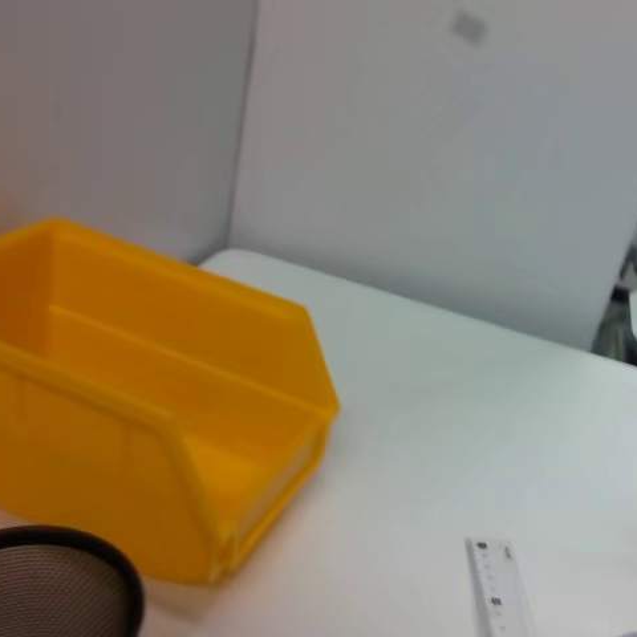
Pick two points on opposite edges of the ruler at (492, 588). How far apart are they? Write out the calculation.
True size ≈ 3.0 cm
Edges: (473, 591), (521, 584)
Size in the image = √((521 − 473)² + (591 − 584)²) = 49 px
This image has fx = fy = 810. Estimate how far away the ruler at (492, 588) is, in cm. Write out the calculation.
Distance = focal length × true size ÷ size in the image = 810 × 3.0 ÷ 49 = 49.6 cm
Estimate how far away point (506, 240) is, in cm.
80.6
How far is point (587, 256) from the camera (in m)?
0.80
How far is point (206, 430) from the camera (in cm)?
53.4
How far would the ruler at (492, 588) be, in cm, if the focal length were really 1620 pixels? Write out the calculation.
Distance = focal length × true size ÷ size in the image = 1620 × 3.0 ÷ 49 = 99.2 cm
